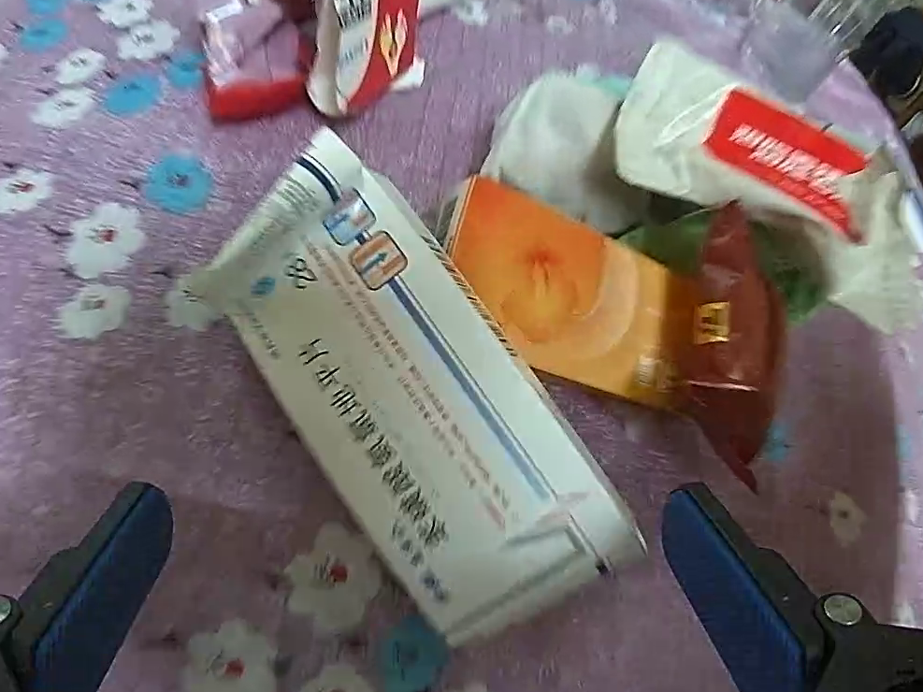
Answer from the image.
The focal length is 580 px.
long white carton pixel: (416, 393)
